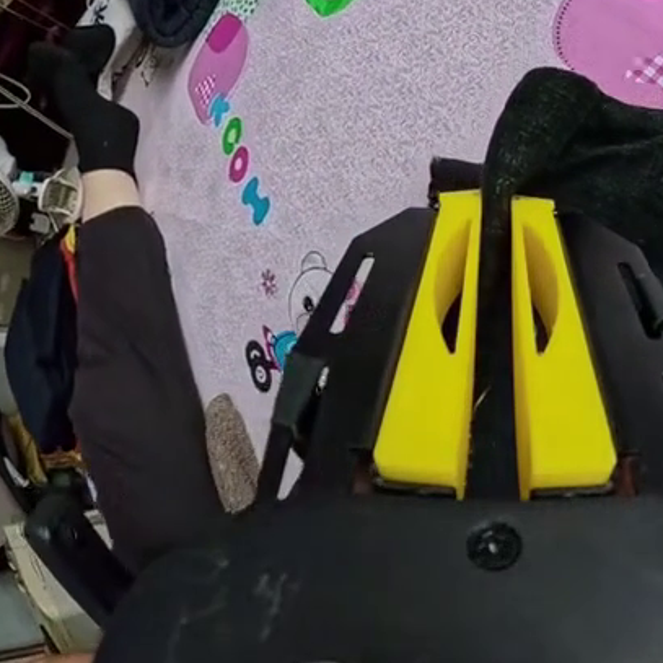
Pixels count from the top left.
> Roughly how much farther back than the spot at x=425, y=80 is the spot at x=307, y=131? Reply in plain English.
About 0.088 metres.
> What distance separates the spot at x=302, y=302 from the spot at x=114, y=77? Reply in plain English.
Somewhere around 0.649 metres.
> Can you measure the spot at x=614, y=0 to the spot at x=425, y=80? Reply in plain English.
~0.141 metres
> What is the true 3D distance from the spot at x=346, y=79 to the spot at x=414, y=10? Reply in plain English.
roughly 0.078 metres
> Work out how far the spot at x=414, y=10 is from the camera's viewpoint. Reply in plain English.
About 0.282 metres.
